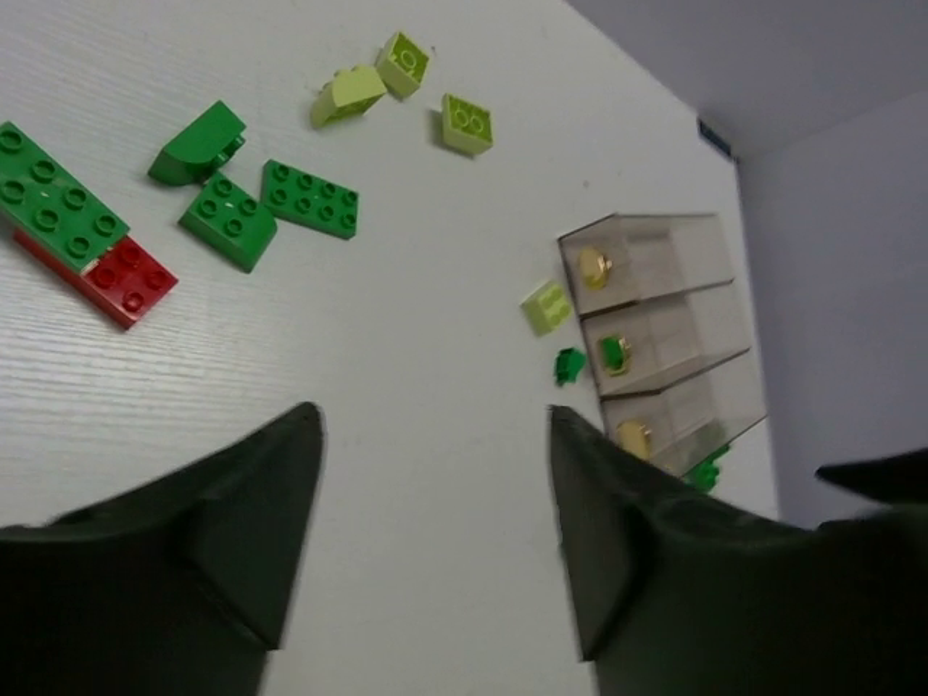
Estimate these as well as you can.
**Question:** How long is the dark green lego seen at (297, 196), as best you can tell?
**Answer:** 6.3 centimetres

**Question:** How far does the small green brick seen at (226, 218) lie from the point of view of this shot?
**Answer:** 31.3 centimetres

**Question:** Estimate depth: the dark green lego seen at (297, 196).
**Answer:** 35.5 centimetres

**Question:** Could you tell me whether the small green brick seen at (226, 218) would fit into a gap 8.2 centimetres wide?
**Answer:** yes

